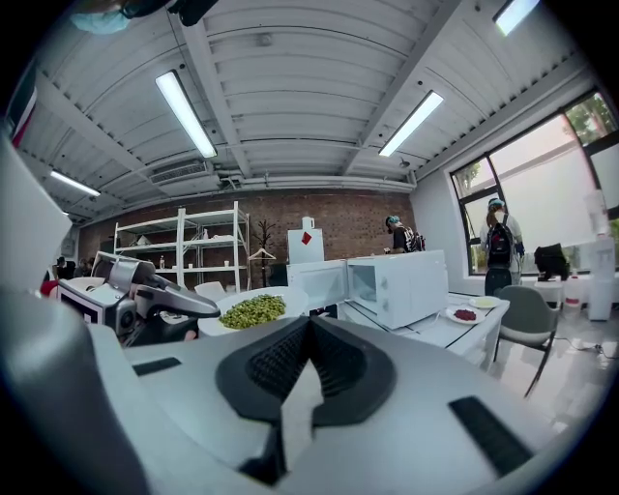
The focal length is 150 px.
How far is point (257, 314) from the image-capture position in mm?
163

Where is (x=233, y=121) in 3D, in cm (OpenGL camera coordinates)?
(-91.9, 154.3, -137.2)

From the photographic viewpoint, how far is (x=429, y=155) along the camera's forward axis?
6.548 feet

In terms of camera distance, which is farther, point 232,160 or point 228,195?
point 228,195

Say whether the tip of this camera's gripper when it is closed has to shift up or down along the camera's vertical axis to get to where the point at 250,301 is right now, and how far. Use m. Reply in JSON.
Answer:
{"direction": "down", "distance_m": 0.031}

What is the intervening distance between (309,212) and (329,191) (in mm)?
612

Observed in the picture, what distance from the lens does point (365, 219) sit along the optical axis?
2783mm

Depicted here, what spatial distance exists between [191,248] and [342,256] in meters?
2.884

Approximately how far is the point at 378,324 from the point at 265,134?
2.362 m

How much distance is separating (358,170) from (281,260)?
2348mm

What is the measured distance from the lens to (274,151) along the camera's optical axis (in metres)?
2.072

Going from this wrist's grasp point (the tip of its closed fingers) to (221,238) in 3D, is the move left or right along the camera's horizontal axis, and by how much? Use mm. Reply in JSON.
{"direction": "left", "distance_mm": 1219}

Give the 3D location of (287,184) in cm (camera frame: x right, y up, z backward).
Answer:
(-35.2, 108.7, -247.3)

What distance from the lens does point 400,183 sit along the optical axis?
2.540 metres

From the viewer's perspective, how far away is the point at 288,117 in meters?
1.453

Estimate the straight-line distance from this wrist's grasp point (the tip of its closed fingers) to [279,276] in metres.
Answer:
1.488

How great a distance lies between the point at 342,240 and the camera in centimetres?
269.5

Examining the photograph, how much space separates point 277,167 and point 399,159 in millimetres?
2338

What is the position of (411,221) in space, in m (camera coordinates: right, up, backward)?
(2.346, 0.524, -2.863)

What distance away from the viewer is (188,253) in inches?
91.40

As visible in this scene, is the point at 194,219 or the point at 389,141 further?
the point at 194,219

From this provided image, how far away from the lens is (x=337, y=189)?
2830mm

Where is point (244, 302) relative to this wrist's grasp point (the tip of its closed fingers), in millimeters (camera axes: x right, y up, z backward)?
(-88, -33, -94)

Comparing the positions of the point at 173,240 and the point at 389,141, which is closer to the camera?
the point at 389,141

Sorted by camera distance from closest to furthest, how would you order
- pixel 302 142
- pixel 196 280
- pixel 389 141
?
pixel 389 141 → pixel 302 142 → pixel 196 280

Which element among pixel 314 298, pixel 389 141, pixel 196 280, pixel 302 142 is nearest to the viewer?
pixel 314 298

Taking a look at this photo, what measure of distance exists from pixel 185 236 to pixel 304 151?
2712 mm
